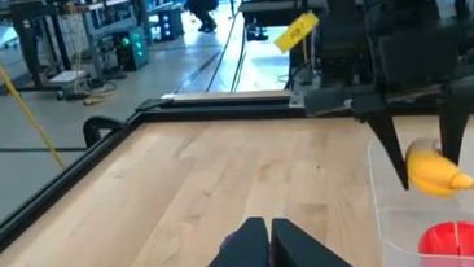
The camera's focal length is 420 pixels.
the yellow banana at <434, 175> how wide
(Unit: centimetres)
Around 3.1 cm, I'd say.
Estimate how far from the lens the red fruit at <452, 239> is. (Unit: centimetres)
Estimated at 31.8 cm.
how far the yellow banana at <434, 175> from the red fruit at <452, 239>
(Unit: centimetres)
5.0 cm
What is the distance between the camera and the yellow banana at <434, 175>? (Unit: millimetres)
Its depth is about 323 mm.
